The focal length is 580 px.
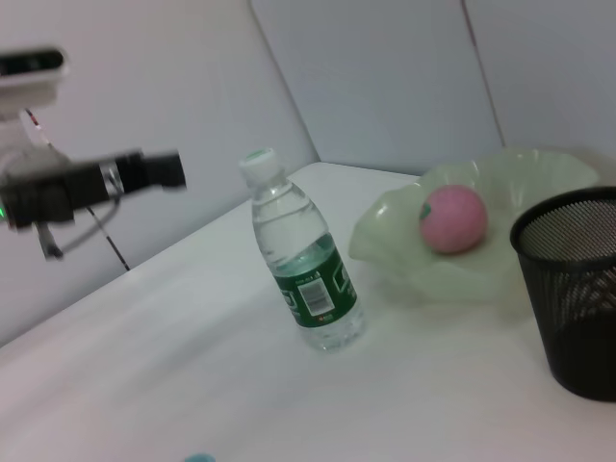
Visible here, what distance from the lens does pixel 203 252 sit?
83.4cm

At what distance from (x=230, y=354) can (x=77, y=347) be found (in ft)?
0.841

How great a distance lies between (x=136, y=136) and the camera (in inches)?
34.41

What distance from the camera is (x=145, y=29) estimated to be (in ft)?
2.766

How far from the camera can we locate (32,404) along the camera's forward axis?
63.5cm

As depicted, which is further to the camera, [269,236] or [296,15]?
[296,15]

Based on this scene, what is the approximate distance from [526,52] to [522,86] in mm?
35

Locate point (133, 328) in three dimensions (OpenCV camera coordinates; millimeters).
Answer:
(-218, 116, 703)

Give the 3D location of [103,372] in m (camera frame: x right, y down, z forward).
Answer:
(-0.229, 0.152, 0.638)

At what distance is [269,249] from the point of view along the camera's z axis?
0.470 m

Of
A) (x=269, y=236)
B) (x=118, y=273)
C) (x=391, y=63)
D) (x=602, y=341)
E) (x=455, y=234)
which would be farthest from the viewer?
(x=118, y=273)

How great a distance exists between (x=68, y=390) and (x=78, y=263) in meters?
0.287

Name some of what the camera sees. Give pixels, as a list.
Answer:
- clear bottle [303,270]

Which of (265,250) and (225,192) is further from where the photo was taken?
(225,192)

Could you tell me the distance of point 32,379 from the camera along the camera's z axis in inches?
27.08

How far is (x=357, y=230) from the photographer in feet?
1.853

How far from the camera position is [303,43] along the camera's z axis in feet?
2.727

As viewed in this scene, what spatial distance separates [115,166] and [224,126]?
539 mm
